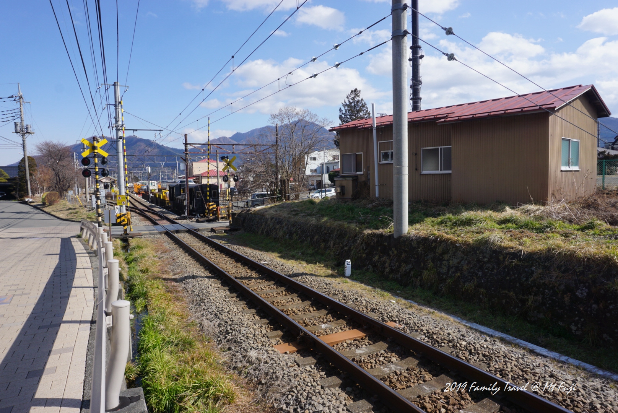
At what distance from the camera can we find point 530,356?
519 cm

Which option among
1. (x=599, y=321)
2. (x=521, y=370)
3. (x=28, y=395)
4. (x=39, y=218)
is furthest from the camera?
(x=39, y=218)

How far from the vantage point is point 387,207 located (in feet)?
45.5

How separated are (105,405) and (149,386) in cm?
98

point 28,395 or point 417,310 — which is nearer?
point 28,395

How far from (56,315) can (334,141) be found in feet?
142

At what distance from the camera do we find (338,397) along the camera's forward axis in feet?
13.9

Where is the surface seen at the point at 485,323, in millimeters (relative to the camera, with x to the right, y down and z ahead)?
(3040, 2019, 6598)

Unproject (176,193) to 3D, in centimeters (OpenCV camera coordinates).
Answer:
(-1205, -120, 3484)

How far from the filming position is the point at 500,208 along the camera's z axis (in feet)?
36.4

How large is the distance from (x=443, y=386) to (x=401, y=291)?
429cm

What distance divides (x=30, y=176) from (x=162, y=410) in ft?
203

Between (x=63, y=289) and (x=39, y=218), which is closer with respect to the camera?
(x=63, y=289)

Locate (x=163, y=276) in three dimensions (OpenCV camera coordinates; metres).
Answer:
(-4.03, 1.93, 10.57)

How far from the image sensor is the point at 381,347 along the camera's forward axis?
549 cm

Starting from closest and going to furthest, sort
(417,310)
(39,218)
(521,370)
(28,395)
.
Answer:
(28,395) → (521,370) → (417,310) → (39,218)

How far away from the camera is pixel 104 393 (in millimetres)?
2744

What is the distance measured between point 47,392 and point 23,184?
195ft

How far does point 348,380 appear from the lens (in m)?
4.57

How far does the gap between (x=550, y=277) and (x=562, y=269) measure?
232mm

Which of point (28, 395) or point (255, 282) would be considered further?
point (255, 282)

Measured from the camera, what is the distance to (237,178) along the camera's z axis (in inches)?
1094

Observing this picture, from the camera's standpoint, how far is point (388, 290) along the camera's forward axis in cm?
882
